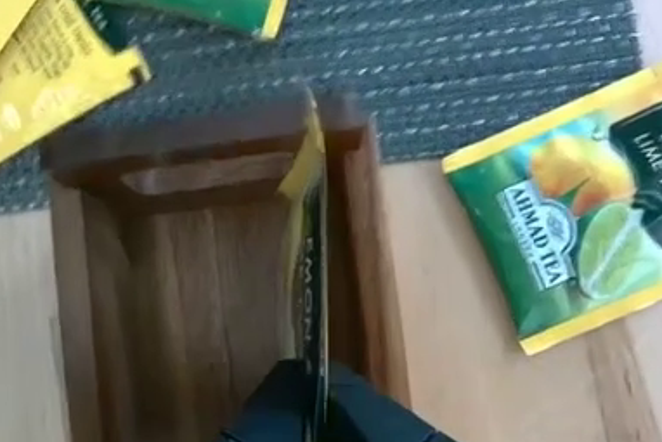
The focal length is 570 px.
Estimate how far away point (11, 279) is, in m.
0.184
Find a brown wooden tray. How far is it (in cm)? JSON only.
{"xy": [170, 210], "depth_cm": 17.3}
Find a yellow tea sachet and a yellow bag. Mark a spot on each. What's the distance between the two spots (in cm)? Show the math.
Yellow tea sachet: pixel (602, 196), depth ~ 16.9 cm
Yellow bag: pixel (66, 65), depth ~ 18.0 cm
Difference across the image ~ 17.2 cm
Depth difference = 18.0 - 16.9 = 1.1 cm
Straight-line distance = sqrt(difference across the image**2 + depth difference**2) = sqrt(17.2**2 + 1.1**2) = 17.2 cm
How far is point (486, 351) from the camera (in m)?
0.174
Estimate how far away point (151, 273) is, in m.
0.177
